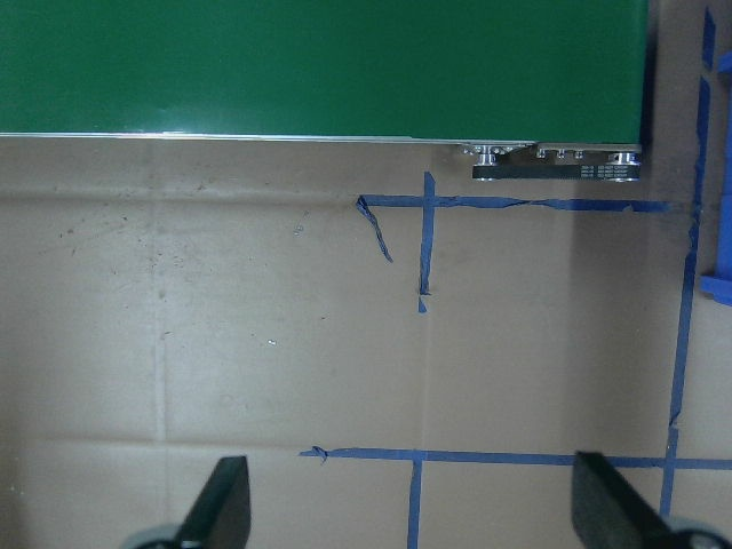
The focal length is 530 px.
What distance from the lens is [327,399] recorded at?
1.651 ft

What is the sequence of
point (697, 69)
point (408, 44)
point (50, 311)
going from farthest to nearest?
point (50, 311), point (697, 69), point (408, 44)

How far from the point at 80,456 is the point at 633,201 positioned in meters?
0.572

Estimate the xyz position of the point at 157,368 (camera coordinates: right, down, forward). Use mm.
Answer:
(-200, 89, 504)

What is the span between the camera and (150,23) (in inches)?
15.84

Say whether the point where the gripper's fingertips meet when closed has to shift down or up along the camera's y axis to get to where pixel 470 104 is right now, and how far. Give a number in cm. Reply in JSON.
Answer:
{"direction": "up", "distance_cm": 18.5}

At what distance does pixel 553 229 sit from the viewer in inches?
18.89

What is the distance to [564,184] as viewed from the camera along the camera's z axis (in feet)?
1.558

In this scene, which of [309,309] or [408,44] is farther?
[309,309]

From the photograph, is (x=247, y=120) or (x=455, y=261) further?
(x=455, y=261)

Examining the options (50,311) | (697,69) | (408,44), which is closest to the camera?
(408,44)

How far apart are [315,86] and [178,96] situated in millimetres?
105

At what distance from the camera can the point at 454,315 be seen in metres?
0.491

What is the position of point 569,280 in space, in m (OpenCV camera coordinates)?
(0.183, 0.006, 0.485)

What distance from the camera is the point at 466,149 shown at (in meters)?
0.434

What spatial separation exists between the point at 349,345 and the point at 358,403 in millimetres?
56

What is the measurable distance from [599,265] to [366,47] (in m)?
0.279

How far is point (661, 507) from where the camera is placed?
1.663 feet

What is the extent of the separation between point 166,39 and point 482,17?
0.238m

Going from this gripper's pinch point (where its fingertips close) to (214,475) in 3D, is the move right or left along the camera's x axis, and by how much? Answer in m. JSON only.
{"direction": "left", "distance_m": 0.050}

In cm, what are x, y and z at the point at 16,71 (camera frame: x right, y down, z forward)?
(-27.1, -15.7, 40.7)

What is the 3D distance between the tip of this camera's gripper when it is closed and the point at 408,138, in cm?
29.1

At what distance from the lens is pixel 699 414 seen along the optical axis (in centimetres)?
49.5

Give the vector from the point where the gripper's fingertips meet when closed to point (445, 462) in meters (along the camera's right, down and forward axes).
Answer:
(0.062, 0.122, 0.347)

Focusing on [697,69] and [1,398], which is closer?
[697,69]

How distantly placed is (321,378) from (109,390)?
0.671 feet

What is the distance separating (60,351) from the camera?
1.656 feet
